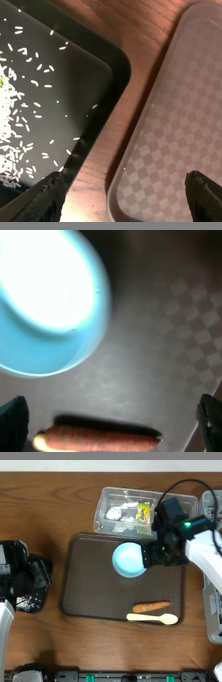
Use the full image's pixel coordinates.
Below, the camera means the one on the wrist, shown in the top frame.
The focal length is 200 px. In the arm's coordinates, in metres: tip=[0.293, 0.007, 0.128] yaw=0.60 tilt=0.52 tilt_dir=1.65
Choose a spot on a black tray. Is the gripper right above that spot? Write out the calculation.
Black tray: pixel (103, 68)
Spot straight below the gripper: (93, 145)
Offset right in the image: about 0.015 m
Offset up in the image: about 0.081 m
Image right, in the arm's axes = (cos(yaw), sin(yaw)) = (cos(0.60), sin(0.60)) = (0.825, 0.565)
Image up, in the arm's axes = (-sin(yaw), cos(yaw)) = (-0.565, 0.825)
Move = offset right * image right + offset up * image up = 0.015 * (0.825, 0.565) + 0.081 * (-0.565, 0.825) = (-0.033, 0.075) m
Goal = tip + move = (0.293, 0.007) + (-0.033, 0.075) = (0.260, 0.082) m
Distance to move = sqrt((-0.033)^2 + 0.075^2) = 0.082 m
Lined up (within 0.02 m)? 0.082 >= 0.02, so no
